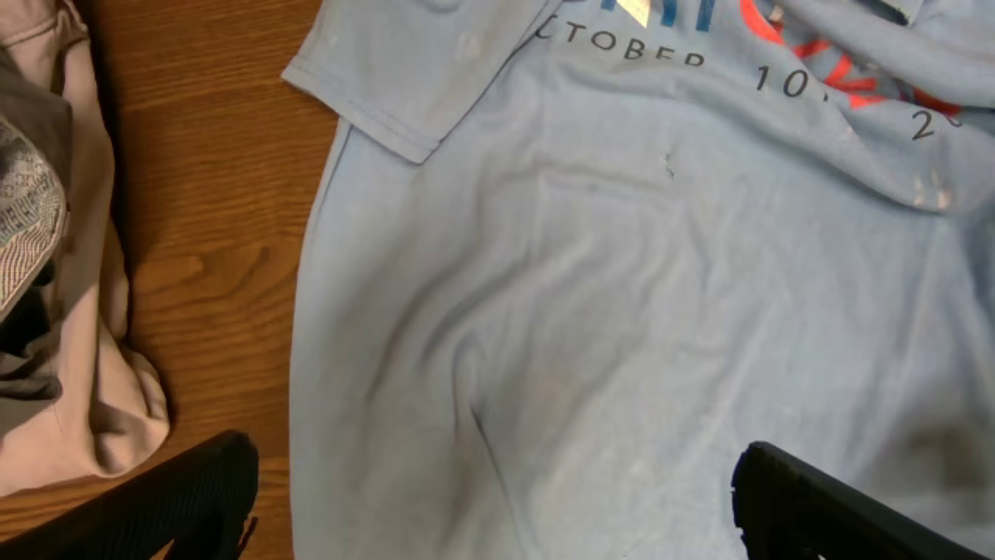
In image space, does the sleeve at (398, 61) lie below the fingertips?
No.

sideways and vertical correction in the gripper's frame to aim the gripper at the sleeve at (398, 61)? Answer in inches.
Aligning the claw with the sleeve at (398, 61) in the gripper's own frame takes 2.2 in left and 2.3 in up.

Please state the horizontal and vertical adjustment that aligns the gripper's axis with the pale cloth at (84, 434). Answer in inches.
The sideways and vertical offset from the gripper's axis to the pale cloth at (84, 434) is 8.0 in left and 4.1 in down.

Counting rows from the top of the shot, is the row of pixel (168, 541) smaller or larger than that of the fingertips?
The row number is larger for pixel (168, 541).

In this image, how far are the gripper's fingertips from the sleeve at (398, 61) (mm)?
251 mm away.

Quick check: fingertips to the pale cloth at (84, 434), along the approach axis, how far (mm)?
Approx. 117 mm.

